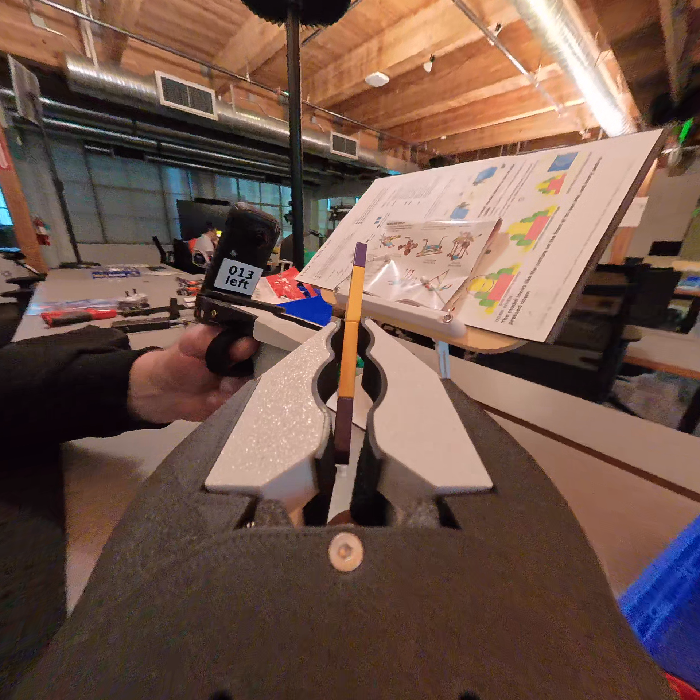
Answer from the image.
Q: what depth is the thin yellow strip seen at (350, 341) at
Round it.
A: 13 centimeters
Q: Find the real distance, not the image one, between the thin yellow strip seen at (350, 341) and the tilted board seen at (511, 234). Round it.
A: 32 centimeters
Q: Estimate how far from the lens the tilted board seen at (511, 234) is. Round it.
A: 35 centimeters
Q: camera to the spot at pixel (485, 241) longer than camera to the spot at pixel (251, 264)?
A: Yes
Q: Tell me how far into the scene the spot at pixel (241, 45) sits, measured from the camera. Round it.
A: 356 centimeters
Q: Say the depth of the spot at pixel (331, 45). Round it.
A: 373 centimeters
